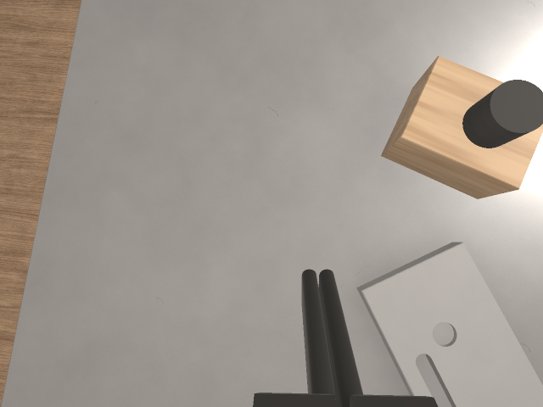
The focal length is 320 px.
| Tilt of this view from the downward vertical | 8 degrees |
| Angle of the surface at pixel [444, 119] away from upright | 90 degrees |
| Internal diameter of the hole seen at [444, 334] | 1.3 centimetres |
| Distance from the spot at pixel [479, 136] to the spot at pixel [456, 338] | 11.2 centimetres |
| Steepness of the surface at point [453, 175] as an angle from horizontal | 90 degrees |
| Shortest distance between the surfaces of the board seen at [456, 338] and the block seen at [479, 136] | 3.2 centimetres |
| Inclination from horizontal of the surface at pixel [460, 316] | 0 degrees |
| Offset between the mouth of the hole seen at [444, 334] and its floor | 0.3 centimetres |
